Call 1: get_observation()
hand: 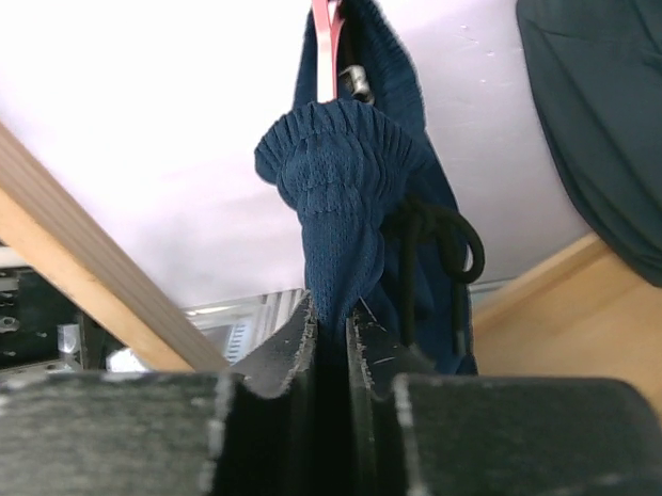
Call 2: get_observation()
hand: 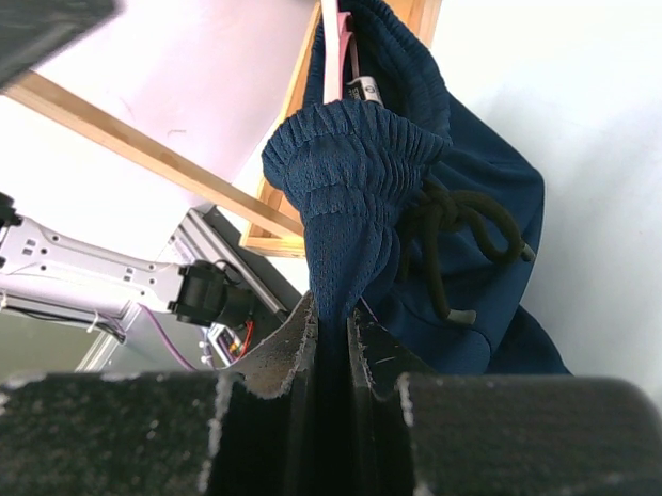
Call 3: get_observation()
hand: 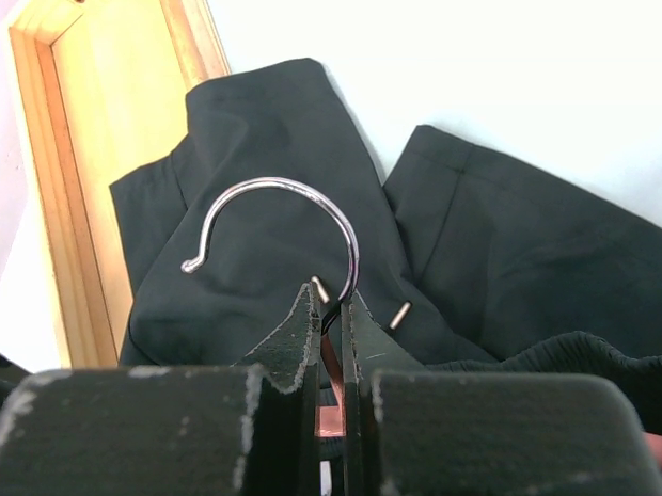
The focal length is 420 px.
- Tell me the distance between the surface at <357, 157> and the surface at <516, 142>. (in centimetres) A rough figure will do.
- 11 centimetres
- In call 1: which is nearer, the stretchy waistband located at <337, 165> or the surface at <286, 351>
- the surface at <286, 351>
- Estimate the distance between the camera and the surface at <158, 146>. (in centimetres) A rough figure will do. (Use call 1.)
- 59 centimetres
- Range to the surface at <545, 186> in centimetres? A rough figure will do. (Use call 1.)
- 58 centimetres
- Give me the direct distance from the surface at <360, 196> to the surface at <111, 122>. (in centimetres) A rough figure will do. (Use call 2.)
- 33 centimetres
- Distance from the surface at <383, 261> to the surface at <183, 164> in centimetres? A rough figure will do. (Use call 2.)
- 35 centimetres
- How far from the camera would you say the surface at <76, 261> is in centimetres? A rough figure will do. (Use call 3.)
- 43 centimetres
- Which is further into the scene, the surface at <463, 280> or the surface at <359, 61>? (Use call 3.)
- the surface at <359, 61>
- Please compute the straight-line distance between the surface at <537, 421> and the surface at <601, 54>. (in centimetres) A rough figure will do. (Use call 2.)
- 60 centimetres
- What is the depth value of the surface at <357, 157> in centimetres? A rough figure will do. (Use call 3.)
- 31 centimetres
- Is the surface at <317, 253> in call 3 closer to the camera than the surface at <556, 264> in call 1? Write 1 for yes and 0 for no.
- 1
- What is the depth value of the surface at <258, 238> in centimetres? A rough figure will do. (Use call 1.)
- 70 centimetres
